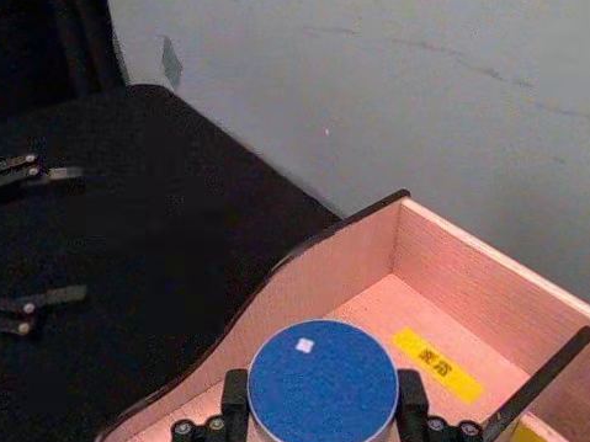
The watermelon frost near 322,387 is how far from the camera?
14.7 centimetres
Give me the range from the camera to the surface at 340,399.
14.4 centimetres
What distance separates the surface at 105,14 from the camera?
80.1 centimetres
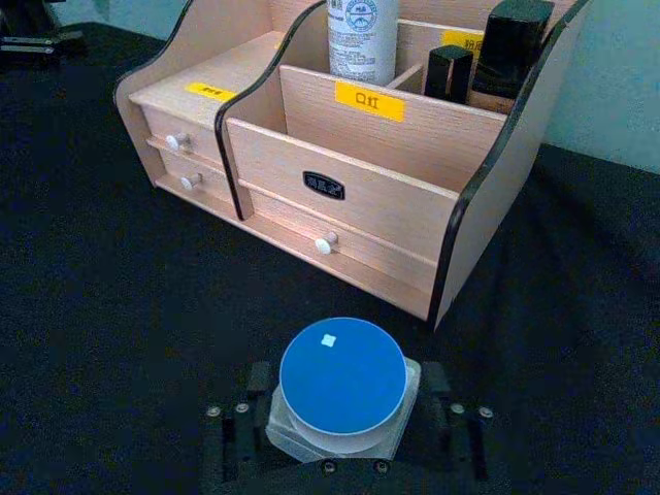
The watermelon frost near 342,373 is how far from the camera?
15.0 centimetres
Give me the range from the camera to the surface at 526,179.
33.8 centimetres
What distance separates the surface at 358,291 from the camera?
27.1 centimetres
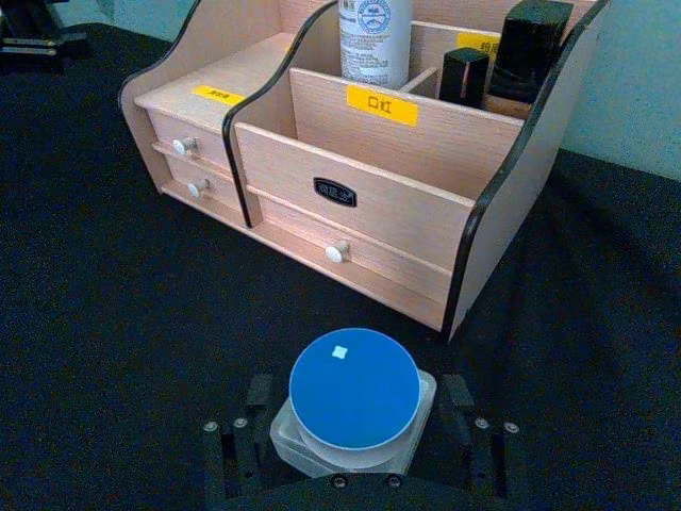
The surface at 455,268 is how far from the camera?
20.1 centimetres
Give me the range from the camera to the yellow label near 382,104.
25.5 centimetres
What distance separates the surface at 583,155 from the camera?
37.1 centimetres
